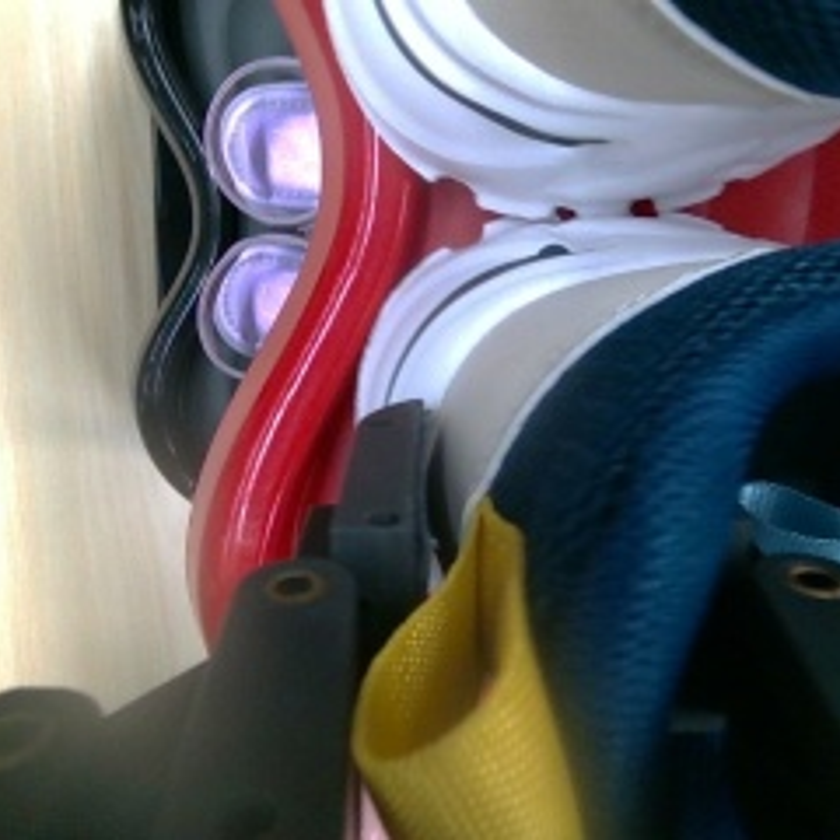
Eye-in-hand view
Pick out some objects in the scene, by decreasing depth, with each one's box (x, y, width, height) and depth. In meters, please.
clear purple plastic container: [196, 234, 112, 140], 0.319 m
clear purple plastic container: [203, 56, 119, 172], 0.311 m

